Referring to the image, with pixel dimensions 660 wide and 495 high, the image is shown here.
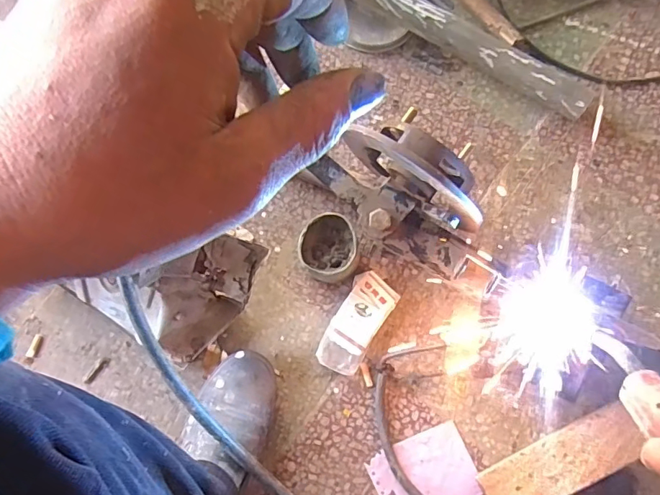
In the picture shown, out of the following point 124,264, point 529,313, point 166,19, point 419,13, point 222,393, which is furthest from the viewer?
point 419,13

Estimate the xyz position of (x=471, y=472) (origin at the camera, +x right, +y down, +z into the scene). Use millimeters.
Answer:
(180, 287, 609)

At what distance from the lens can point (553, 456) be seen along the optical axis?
0.57 m

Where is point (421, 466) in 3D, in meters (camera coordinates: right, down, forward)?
(0.118, 0.283, 0.616)

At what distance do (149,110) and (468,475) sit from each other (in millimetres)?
625

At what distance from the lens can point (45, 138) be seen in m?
0.12

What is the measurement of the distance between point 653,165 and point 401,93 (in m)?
0.39

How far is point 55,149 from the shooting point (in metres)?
0.12

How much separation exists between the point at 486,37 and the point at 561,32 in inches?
5.97

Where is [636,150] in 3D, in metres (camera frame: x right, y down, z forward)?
(0.458, -0.145, 0.713)

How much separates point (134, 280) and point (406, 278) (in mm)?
358

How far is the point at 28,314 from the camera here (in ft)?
2.29

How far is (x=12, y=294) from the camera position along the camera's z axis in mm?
139

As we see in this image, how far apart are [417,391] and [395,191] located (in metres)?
0.28

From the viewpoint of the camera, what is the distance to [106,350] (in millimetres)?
682

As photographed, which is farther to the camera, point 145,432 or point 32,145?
point 145,432

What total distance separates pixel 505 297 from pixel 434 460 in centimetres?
23.7

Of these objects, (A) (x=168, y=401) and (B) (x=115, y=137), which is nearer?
(B) (x=115, y=137)

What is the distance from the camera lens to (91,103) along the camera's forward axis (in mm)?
122

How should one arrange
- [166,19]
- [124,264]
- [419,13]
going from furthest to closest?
[419,13] > [124,264] > [166,19]

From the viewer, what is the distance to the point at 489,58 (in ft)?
2.33

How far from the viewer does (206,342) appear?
2.194 feet

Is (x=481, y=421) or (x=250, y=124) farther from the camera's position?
(x=481, y=421)
